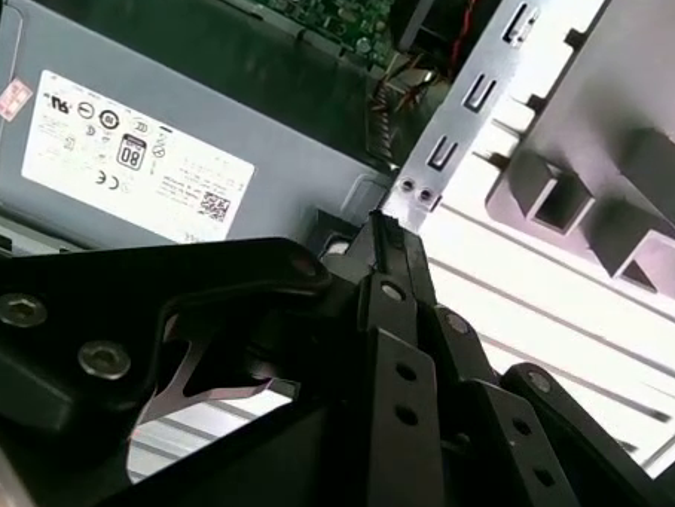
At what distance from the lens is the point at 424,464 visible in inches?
2.90

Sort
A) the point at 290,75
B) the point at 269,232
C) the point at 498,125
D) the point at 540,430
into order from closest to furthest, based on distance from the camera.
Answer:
the point at 540,430
the point at 269,232
the point at 290,75
the point at 498,125

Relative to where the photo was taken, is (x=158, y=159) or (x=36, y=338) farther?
(x=158, y=159)

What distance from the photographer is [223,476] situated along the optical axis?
2.70 inches

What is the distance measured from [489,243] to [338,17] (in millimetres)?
175

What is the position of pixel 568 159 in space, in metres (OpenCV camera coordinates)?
(0.142, -0.057, 0.362)

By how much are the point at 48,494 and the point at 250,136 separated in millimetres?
158

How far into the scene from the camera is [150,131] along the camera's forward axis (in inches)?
8.25

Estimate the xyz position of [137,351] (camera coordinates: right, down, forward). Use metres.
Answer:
(-0.027, 0.013, 0.078)

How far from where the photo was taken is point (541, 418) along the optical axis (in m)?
0.108

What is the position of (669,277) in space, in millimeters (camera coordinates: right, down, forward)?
(227, 16, 396)

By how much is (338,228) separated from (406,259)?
7.4 centimetres

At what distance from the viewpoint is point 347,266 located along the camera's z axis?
0.443 ft

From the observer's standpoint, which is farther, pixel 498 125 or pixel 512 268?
pixel 512 268

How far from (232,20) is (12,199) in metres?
0.147

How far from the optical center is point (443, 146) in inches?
7.58

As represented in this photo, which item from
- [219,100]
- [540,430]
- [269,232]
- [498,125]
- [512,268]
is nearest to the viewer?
[540,430]

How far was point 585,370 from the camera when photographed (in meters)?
0.447

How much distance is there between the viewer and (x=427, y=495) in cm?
6.8

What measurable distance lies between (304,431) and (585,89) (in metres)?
0.323

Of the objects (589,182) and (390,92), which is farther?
(589,182)

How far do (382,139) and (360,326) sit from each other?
153 mm

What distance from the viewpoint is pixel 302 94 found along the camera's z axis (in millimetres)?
250
